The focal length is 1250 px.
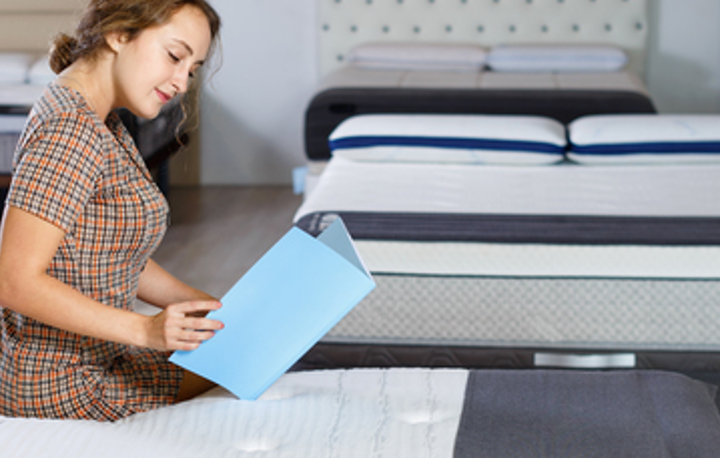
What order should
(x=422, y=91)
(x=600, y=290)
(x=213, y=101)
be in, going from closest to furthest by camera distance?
(x=600, y=290), (x=422, y=91), (x=213, y=101)

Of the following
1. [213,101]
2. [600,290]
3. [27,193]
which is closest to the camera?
[27,193]

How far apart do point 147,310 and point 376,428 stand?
2.19 m

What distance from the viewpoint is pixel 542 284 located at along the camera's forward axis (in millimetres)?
2383

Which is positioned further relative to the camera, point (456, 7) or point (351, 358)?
point (456, 7)

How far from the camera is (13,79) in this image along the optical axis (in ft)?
16.7

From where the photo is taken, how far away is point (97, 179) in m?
1.66

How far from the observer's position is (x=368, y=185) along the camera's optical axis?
3.00 metres

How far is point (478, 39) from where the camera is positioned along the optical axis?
18.3ft

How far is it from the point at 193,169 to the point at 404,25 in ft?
3.73

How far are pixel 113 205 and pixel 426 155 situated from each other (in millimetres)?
1746

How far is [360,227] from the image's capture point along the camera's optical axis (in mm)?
2475

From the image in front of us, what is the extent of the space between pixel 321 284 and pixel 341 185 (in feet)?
4.56

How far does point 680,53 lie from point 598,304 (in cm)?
344

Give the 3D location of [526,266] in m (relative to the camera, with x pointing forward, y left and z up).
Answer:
(2.39, -0.32, -0.07)

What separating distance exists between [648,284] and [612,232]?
0.45 ft

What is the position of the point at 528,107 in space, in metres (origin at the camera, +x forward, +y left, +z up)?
(4.44, -0.59, 0.43)

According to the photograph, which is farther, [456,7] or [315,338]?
[456,7]

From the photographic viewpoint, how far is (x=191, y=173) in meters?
5.62

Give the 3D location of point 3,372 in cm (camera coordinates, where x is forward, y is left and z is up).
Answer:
(174, 50, -20)

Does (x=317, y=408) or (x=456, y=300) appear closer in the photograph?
(x=317, y=408)

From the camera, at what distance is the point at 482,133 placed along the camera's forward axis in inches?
133

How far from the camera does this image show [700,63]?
554 cm
